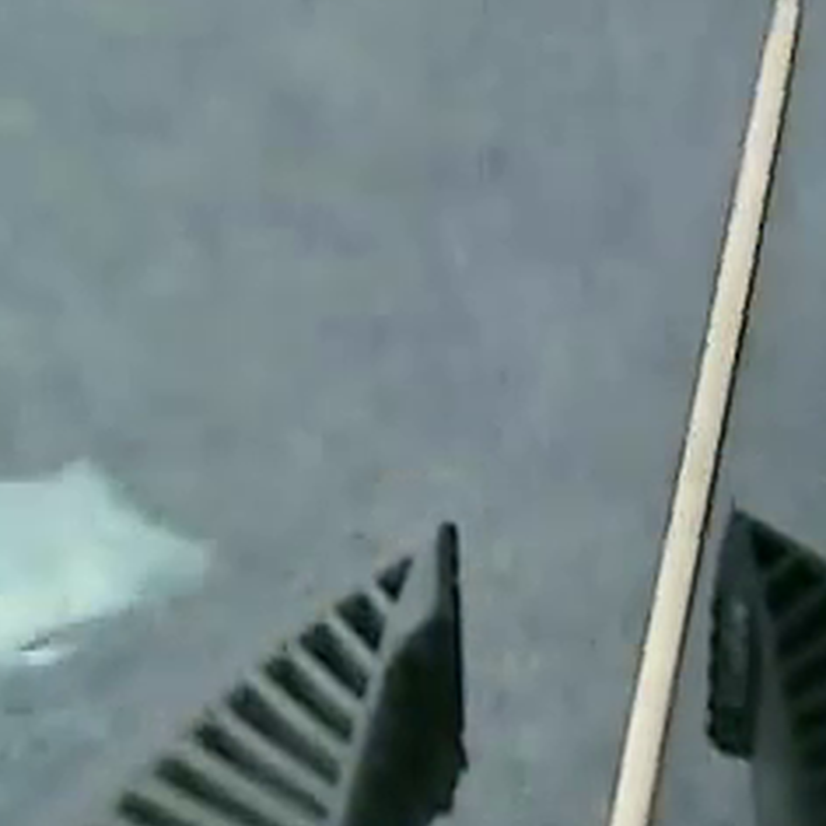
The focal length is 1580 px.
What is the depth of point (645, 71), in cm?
31.1
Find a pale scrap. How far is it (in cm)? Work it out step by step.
Position in the image: (40, 565)
Edge pixels: (28, 477), (61, 660)
Size in pixels = √((61 − 28)² + (660 − 477)²) = 186 px
Physical size ≈ 3.6 cm
Distance = focal length × physical size ÷ size in pixels = 1580 × 3.6 ÷ 186 = 30.6 cm
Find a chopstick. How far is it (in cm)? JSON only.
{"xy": [691, 491], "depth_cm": 27.1}
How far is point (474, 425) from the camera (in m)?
0.285
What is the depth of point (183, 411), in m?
0.296
